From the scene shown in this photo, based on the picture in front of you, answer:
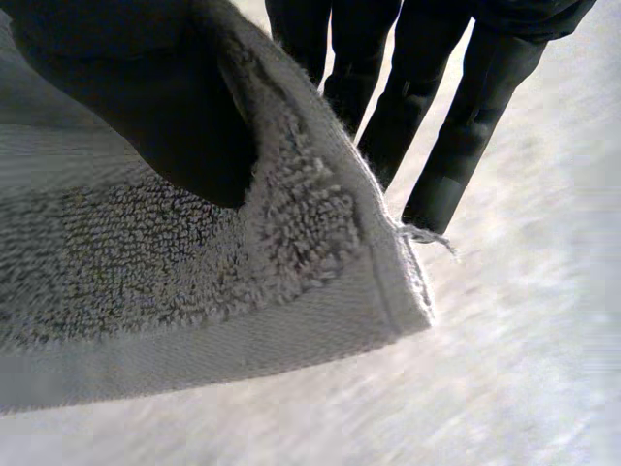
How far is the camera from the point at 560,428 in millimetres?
842

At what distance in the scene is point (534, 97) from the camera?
752mm

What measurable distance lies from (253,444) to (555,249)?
27.81 inches

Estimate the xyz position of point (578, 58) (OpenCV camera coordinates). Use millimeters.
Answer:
(565, -356, 787)

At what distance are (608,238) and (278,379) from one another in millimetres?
798

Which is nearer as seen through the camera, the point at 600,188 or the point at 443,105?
the point at 443,105

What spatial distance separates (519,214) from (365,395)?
46.5cm

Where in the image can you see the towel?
(195,282)

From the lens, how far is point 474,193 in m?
0.716

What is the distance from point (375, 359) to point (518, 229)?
0.391m

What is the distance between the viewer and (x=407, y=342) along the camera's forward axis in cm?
68.6

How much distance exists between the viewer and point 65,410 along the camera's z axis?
50.6cm

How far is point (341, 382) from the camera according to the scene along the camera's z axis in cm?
64.5

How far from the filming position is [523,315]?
781 mm

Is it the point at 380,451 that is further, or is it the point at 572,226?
the point at 572,226

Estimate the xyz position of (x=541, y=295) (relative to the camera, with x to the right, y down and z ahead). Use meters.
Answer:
(0.493, 0.138, 0.796)

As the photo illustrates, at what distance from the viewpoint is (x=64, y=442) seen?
50.7 cm
